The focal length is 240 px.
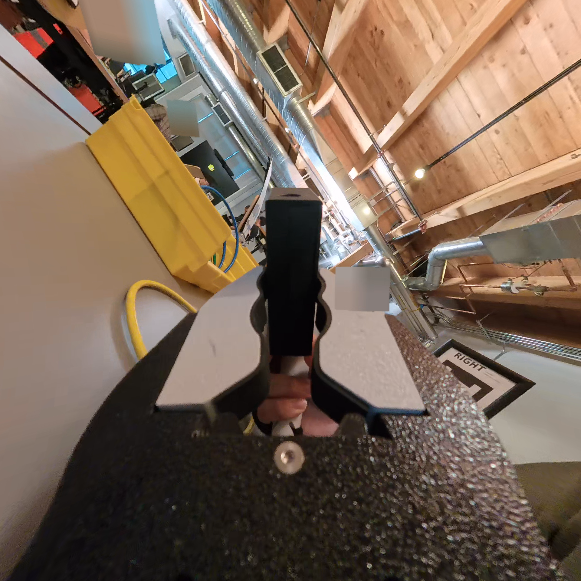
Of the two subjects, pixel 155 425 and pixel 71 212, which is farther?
pixel 71 212

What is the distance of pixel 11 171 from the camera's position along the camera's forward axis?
0.170 metres

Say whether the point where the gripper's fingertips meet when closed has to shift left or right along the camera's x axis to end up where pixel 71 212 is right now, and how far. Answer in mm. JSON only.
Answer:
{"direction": "left", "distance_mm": 185}

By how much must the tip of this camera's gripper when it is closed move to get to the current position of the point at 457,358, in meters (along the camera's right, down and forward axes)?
(0.526, 0.223, 0.623)

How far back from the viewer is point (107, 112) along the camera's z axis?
3198 millimetres

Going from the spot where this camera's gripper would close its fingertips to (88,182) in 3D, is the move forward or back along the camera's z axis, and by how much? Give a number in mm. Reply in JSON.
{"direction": "forward", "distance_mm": 142}

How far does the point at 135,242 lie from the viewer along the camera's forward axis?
294 mm

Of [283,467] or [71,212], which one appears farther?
[71,212]

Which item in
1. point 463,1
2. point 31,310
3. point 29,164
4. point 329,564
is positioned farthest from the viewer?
point 463,1

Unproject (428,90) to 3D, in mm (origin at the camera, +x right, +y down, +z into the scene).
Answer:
(1274, -1842, 2243)

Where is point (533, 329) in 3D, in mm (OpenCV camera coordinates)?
(3037, 483, 3052)

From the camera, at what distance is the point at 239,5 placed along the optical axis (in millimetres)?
3421

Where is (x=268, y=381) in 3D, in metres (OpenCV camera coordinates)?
(-0.007, 0.029, 0.079)

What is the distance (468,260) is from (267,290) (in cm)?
427.8

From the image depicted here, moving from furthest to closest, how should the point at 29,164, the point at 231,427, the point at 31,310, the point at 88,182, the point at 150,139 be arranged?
the point at 150,139, the point at 88,182, the point at 29,164, the point at 31,310, the point at 231,427

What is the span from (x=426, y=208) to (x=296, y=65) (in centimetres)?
324.0

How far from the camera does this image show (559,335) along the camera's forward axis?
2779 millimetres

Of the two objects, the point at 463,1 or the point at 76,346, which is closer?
the point at 76,346

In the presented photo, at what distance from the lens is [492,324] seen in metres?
3.466

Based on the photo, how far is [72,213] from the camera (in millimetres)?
208

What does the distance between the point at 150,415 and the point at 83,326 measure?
0.114 metres

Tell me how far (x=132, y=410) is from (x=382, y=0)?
12.959 ft

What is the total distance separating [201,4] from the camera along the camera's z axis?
483.4cm

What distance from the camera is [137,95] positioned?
2957 millimetres

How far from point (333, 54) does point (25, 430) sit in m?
4.211

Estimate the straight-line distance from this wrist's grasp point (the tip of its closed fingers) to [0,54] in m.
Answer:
0.473

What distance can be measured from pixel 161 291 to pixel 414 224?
155.70 inches
